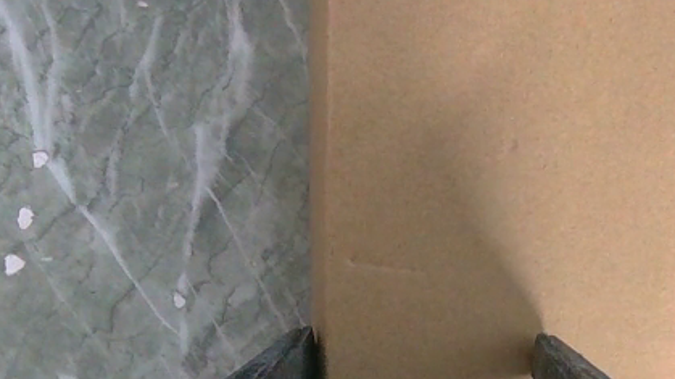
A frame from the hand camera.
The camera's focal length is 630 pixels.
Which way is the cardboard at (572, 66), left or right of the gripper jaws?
Right

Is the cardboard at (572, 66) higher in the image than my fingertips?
Yes

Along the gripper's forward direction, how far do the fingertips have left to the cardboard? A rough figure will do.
Approx. 4 centimetres

